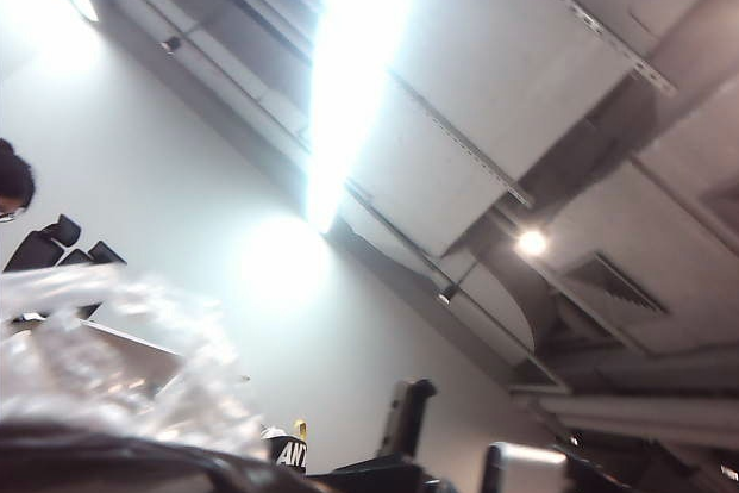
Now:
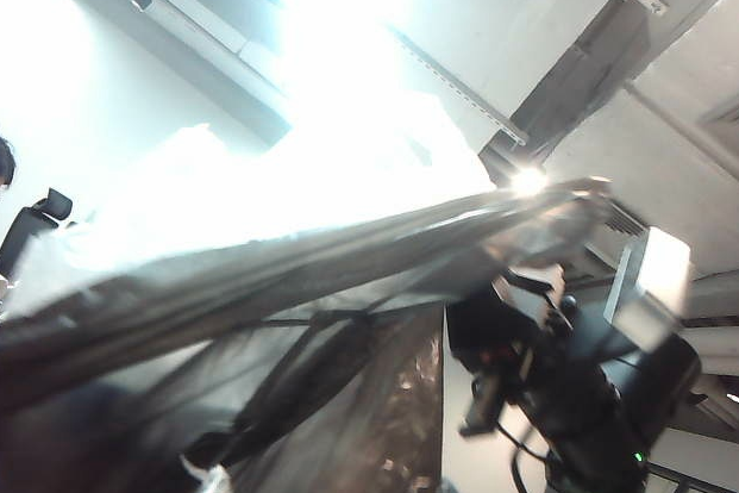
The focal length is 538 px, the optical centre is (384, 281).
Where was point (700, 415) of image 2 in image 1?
[694, 490]
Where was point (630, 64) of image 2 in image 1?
[635, 139]
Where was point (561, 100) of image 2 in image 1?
[567, 167]
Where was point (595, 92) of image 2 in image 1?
[601, 162]
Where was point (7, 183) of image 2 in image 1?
[25, 206]
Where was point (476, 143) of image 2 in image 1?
[483, 202]
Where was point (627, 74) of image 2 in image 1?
[633, 148]
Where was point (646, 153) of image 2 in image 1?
[649, 223]
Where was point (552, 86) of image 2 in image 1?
[560, 153]
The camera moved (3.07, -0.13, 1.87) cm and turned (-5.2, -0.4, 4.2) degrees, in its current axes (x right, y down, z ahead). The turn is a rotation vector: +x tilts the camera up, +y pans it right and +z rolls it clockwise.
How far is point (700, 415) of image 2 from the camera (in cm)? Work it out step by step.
In image 1: (694, 490)
Lens distortion: small
Corrected for the turn = (694, 490) rotated by (5.2, 0.4, -4.2) degrees = (703, 414)
Shift in x = 703 − 700 = 3 px, too small to triangulate
Depth ≈ 416.4 cm
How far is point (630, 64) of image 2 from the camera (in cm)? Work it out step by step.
In image 1: (635, 139)
Lens distortion: small
Corrected for the turn = (635, 139) rotated by (5.2, 0.4, -4.2) degrees = (634, 66)
Shift in x = 634 − 630 = 4 px, too small to triangulate
Depth ≈ 260.9 cm
